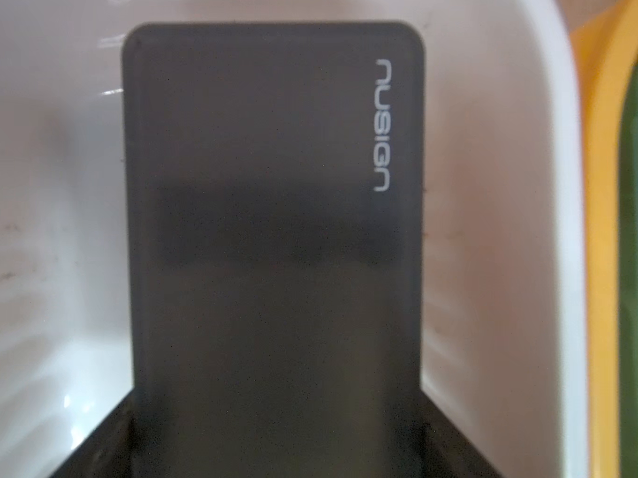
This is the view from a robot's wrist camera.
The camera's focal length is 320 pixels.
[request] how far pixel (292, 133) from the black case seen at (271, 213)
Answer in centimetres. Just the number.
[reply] 1.8
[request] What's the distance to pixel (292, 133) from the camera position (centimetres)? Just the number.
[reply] 7.1
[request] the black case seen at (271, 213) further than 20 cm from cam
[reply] Nope
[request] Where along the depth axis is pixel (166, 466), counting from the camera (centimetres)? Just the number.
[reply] 7.2
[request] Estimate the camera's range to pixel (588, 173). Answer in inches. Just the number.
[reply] 2.9
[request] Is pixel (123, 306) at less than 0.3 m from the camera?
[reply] Yep
